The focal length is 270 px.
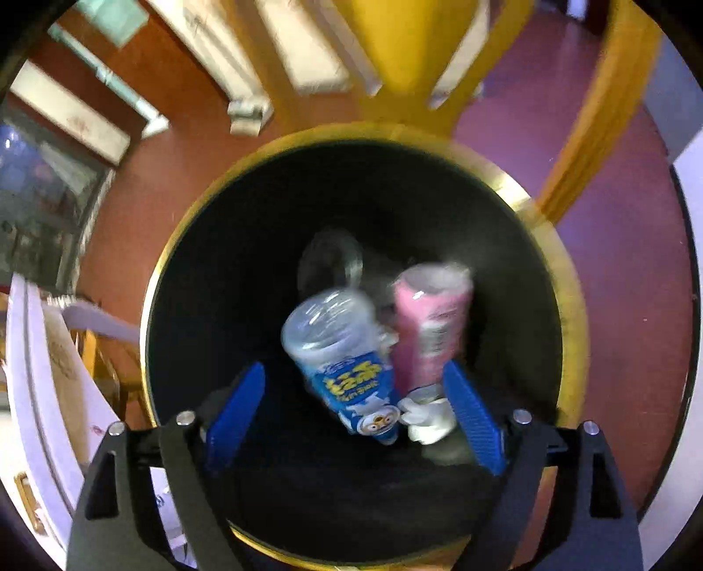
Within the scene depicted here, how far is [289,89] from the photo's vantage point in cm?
28.2

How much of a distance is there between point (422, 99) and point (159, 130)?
2.472m

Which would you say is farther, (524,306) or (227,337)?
(227,337)

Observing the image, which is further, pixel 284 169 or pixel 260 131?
pixel 260 131

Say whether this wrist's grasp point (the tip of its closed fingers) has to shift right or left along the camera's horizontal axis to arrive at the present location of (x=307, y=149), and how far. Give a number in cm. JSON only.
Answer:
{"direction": "left", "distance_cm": 2.9}

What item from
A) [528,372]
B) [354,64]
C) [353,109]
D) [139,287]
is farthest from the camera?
[139,287]

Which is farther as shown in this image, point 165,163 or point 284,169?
point 165,163

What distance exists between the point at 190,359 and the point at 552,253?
0.229 m

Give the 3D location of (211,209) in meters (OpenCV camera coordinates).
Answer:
(-0.095, -0.053, 0.153)

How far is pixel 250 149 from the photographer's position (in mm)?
1081

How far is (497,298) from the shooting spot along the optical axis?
0.151 metres

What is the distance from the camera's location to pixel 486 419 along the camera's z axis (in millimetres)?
73

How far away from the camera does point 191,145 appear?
1257 millimetres

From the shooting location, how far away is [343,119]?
0.985m

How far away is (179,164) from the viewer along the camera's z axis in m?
1.244

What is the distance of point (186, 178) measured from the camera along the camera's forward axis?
3.872 feet

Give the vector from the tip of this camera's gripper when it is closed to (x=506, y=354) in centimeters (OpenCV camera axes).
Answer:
(9.0, 0.3, 1.2)

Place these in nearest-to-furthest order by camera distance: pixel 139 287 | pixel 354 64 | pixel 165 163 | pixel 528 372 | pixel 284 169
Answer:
pixel 528 372 < pixel 284 169 < pixel 354 64 < pixel 139 287 < pixel 165 163

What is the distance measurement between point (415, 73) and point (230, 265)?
0.773 feet

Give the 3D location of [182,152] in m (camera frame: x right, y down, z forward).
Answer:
(-1.088, -0.862, 1.268)

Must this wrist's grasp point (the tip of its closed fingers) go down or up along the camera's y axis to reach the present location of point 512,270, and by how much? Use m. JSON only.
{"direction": "up", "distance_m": 0.047}

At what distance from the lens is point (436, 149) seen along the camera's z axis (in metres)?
0.117

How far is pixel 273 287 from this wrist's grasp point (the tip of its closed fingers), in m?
0.135

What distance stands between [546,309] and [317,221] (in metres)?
0.170

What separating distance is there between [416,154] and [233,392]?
140mm

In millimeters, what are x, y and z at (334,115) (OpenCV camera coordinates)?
(-93, -766, 1003)

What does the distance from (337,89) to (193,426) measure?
4.655 feet
